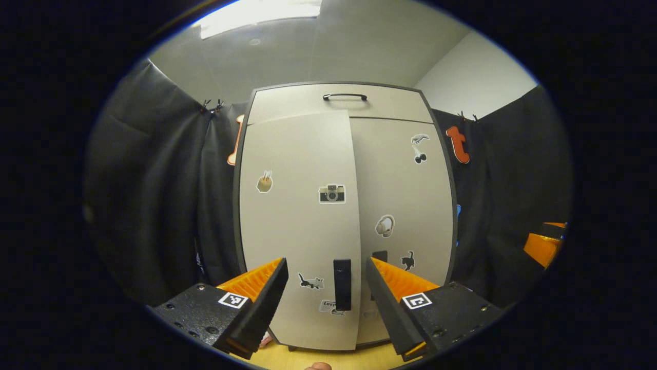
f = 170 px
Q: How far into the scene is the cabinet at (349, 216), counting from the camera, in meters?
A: The depth is 0.25 meters.
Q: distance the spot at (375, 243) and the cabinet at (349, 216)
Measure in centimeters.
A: Just about 11 centimeters.
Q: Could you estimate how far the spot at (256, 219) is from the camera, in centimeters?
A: It's about 26 centimeters away.
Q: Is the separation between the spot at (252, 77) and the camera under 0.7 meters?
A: No.
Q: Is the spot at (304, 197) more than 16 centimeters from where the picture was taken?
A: Yes.
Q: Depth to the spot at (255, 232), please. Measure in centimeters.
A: The depth is 26 centimeters.
